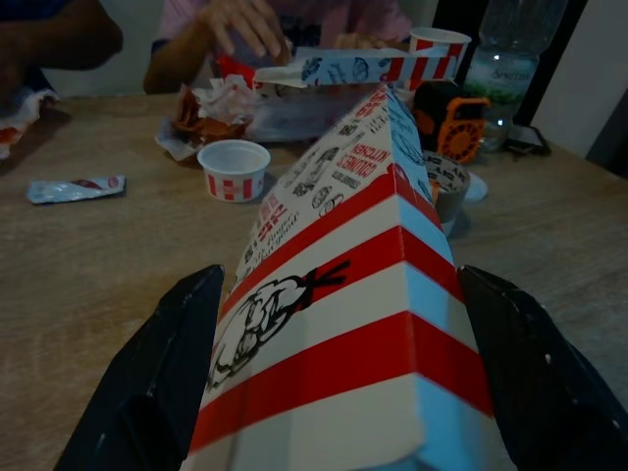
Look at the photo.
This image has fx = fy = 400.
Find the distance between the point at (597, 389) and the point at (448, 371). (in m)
I get 0.027 meters.
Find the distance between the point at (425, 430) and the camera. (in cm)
It's about 7.2 centimeters away.
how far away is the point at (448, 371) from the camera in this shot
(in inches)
Roughly 3.4 inches from the viewpoint.
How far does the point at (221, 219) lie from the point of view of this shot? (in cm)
That's 37.3 centimeters.
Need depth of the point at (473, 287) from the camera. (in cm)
Roughly 10.0 centimeters from the viewpoint.
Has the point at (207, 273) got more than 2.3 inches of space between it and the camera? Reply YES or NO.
YES
